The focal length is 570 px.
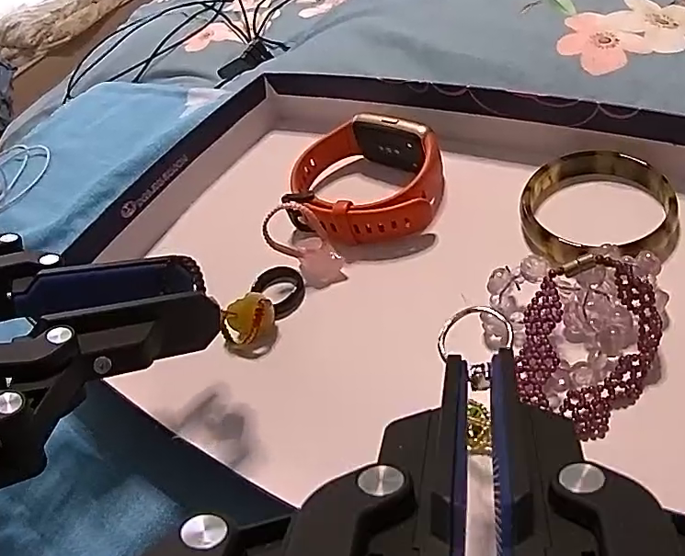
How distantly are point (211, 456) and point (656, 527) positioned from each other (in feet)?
0.489

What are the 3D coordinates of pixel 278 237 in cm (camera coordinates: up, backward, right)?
(1.7, -25.0, -2.9)

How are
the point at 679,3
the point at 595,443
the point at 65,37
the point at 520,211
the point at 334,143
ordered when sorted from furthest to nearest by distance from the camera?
the point at 65,37 → the point at 679,3 → the point at 334,143 → the point at 520,211 → the point at 595,443

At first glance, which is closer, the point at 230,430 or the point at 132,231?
the point at 230,430

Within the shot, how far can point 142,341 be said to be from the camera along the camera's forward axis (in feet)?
0.481

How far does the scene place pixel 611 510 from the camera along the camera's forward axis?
2.67 inches

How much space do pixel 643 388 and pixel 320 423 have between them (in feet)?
0.334

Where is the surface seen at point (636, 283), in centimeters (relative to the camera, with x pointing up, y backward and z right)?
(-0.3, -15.6, 8.9)

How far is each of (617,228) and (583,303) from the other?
53mm

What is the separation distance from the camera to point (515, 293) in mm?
186

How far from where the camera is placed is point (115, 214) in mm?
256

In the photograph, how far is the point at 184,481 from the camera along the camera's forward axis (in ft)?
0.590

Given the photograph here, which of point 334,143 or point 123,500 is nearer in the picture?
point 123,500

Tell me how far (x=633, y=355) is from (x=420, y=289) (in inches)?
3.17

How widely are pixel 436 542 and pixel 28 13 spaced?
2.450 metres

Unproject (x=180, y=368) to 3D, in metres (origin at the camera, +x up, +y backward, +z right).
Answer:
(-0.035, -0.215, -0.064)

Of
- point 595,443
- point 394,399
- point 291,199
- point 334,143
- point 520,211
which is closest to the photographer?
point 595,443

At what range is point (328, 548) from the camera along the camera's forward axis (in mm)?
70

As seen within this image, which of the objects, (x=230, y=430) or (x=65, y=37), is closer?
(x=230, y=430)

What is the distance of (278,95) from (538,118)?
0.153 metres

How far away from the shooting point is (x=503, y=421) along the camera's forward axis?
94 mm

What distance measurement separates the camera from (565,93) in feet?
1.247

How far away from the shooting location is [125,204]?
0.851 ft
